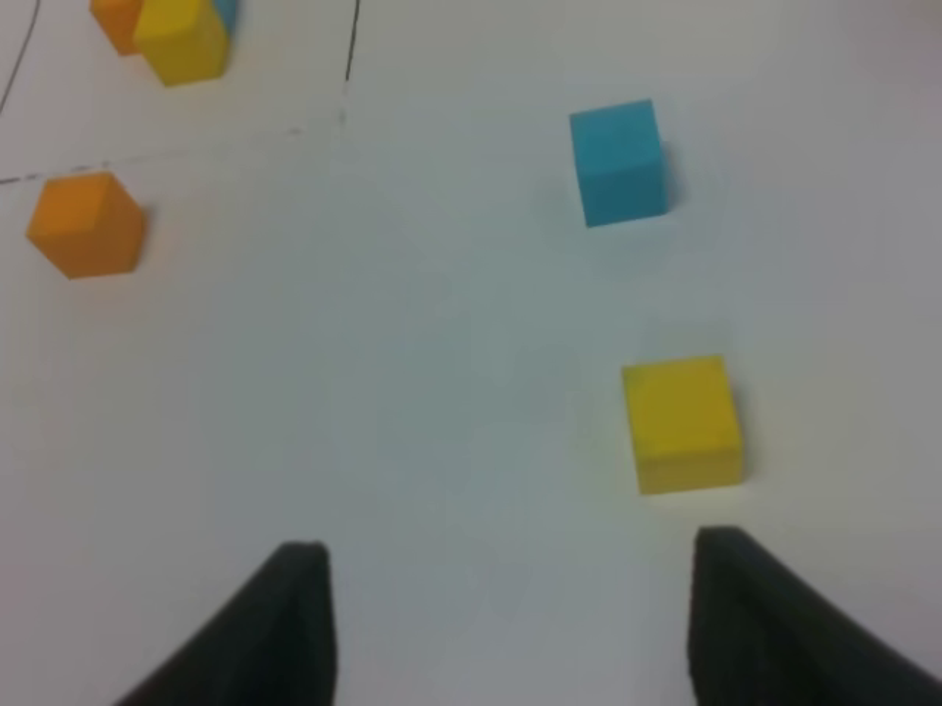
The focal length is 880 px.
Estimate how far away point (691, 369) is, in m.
0.352
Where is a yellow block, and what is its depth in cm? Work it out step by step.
Position in the image: (181, 37)
Edge pixels: (136, 43), (227, 43)
Size in the image = 227 − 136 = 91 px
Real size ≈ 5.5 cm
Distance from the camera = focal length × real size ÷ size in the image = 880 × 5.5 ÷ 91 = 53.2 cm
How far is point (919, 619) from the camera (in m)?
0.100
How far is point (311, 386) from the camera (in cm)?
42.4
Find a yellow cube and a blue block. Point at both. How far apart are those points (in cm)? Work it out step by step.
Yellow cube: pixel (682, 411), depth ≈ 34.3 cm
Blue block: pixel (615, 140), depth ≈ 41.6 cm
Difference across the image ≈ 12.3 cm
Depth difference = 41.6 − 34.3 = 7.3 cm
Total distance = √(difference across the image² + depth difference²) = √(12.3² + 7.3²) = 14.3 cm
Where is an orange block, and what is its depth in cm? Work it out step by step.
Position in the image: (86, 227)
Edge pixels: (80, 175), (93, 276)
Size in the image = √((93 − 80)² + (276 − 175)²) = 102 px
Real size ≈ 5.4 cm
Distance from the camera = focal length × real size ÷ size in the image = 880 × 5.4 ÷ 102 = 46.6 cm
